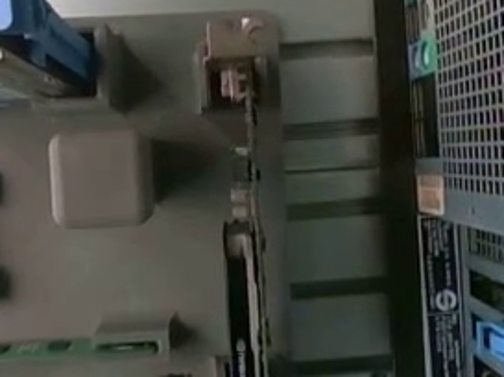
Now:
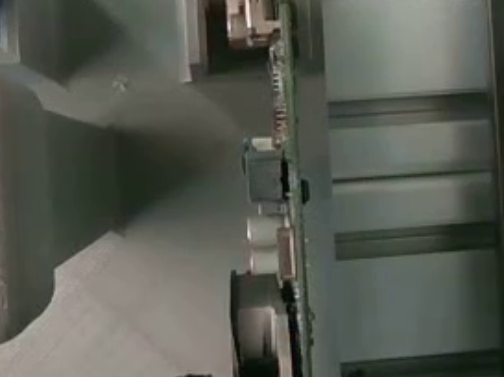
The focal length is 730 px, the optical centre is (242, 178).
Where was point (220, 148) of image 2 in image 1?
[219, 152]
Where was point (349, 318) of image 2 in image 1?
[297, 256]
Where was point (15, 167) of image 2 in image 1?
[144, 162]
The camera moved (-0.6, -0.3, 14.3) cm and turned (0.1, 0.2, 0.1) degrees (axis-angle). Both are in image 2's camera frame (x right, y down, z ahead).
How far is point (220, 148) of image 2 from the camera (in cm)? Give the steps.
Match in image 1: (219, 152)
Lens distortion: small
Corrected for the turn = (219, 152) rotated by (-0.1, -0.2, -0.1) degrees = (216, 153)
Disparity in y = 153 - 148 = 5 px, too small to triangulate
Estimated depth ≈ 21.5 cm
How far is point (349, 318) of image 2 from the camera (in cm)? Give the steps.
Match in image 1: (297, 256)
Lens distortion: small
Corrected for the turn = (297, 256) rotated by (-0.1, -0.2, -0.1) degrees = (295, 257)
Disparity in y = 257 - 318 = -61 px
Pixels from centre = 257 - 178 = 79 px
Depth = (focal length * move down - pixels from centre * move ahead) / disparity = (730 * (-0.3) - 79 * 14.3) / (-61) = (-219 - 1129.7) / (-61) = -1348.7 / (-61) = 22.1 cm
